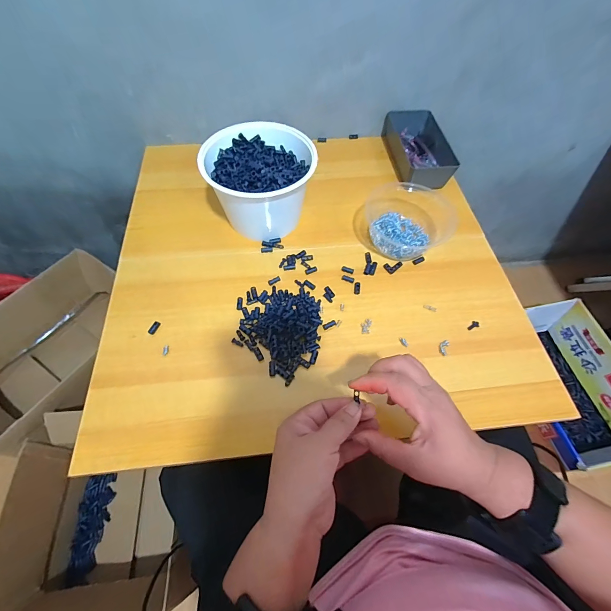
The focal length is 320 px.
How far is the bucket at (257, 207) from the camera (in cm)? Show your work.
Endpoints: (196, 164), (317, 164)
Real span: about 19.1 cm
Span in pixels = 317 - 196 = 121 px
Depth = focal length * real span / span in pixels = 320 * 19.1 / 121 = 50.5 cm
